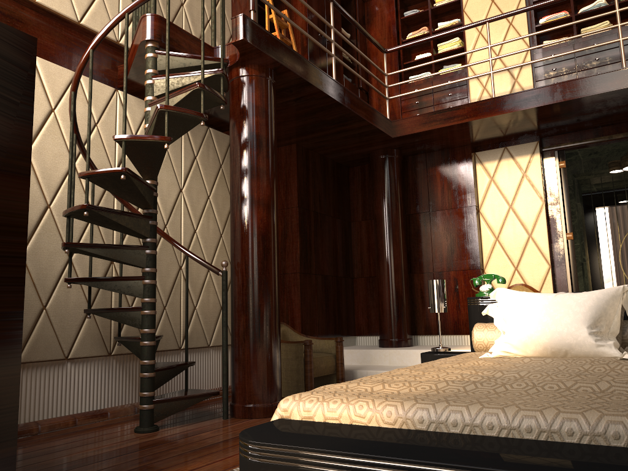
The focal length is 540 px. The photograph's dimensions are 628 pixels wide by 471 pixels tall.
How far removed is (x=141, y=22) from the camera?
10.6 feet

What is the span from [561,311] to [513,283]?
305cm

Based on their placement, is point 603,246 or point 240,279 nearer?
point 240,279

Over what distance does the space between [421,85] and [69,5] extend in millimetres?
3607

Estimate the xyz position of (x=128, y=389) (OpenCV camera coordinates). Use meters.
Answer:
(-1.20, 0.99, 3.52)

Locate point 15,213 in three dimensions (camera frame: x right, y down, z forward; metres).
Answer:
(-0.96, -0.07, 1.74)

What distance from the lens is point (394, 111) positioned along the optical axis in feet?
19.5

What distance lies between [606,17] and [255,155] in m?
3.96

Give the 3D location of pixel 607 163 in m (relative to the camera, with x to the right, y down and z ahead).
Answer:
(3.34, -0.82, 6.19)

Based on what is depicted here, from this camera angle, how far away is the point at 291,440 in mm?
1097

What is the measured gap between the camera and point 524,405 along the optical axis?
111 centimetres

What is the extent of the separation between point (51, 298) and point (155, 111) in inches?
49.1

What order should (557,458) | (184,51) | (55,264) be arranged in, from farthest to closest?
(184,51) > (55,264) > (557,458)

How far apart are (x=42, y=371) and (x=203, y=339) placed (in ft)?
4.20

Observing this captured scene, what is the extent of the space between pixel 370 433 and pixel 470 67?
5.08m

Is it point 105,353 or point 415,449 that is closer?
point 415,449

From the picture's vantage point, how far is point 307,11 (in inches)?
204

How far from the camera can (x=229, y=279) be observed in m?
4.46

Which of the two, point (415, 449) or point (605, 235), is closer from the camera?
point (415, 449)

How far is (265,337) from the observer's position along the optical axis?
10.7 feet

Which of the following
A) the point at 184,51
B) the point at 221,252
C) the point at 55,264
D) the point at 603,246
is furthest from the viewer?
the point at 603,246

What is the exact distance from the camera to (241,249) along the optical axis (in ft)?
11.0

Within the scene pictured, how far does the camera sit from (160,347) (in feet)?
12.3
